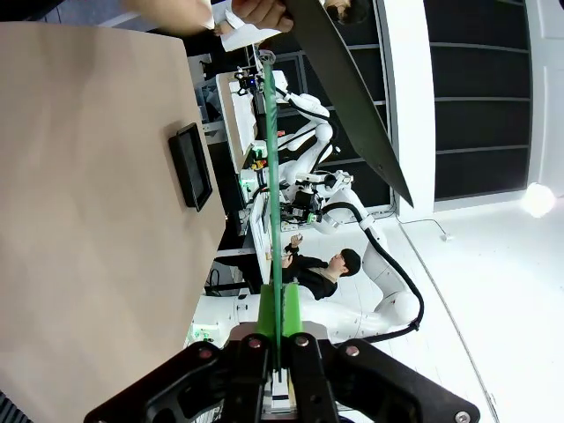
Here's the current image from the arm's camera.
Q: Would you say the surface at x=432, y=224 is behind the surface at x=196, y=164, depth-wise, from the camera's view? (yes/no)
A: yes
Q: Can you tell how far the surface at x=486, y=216 is from the camera? Reply in plain English.
A: The camera sees the surface at x=486, y=216 at a depth of 4.48 meters.
Q: Compute the depth of the surface at x=421, y=29 in camera coordinates. Reply in plain English.
A: The distance from the camera to the surface at x=421, y=29 is 3.53 meters.
Q: Along the viewing direction, how far away is the surface at x=193, y=334? Reply in plain English.
A: The surface at x=193, y=334 appears at a camera distance of 0.91 meters.
